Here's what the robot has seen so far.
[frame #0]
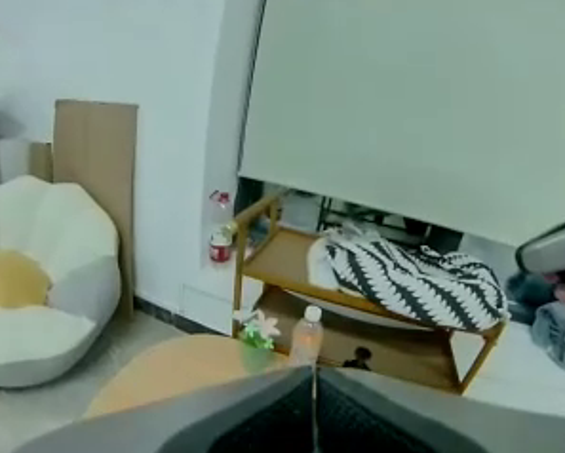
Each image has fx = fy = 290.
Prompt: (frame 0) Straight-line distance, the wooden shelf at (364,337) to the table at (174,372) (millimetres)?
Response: 567 mm.

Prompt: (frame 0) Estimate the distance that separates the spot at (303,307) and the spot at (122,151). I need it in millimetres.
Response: 968 mm.

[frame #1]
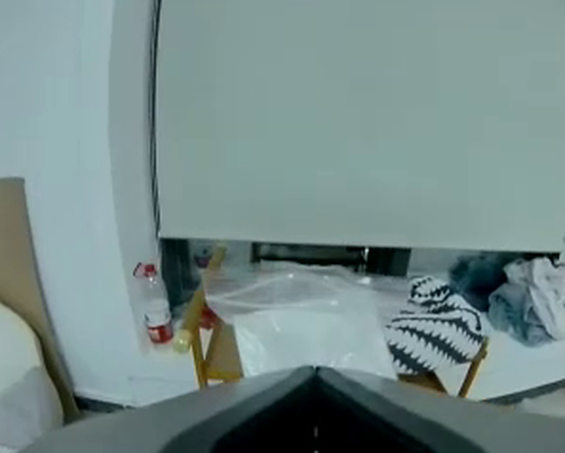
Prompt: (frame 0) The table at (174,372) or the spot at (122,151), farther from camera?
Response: The spot at (122,151).

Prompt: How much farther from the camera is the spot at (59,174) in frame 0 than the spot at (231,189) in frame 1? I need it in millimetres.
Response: 339 mm.

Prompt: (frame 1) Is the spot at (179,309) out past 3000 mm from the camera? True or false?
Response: False.

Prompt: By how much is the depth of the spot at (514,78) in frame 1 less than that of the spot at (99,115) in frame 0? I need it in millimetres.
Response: 330 mm.

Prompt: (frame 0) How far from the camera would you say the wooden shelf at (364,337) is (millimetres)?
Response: 854 mm.

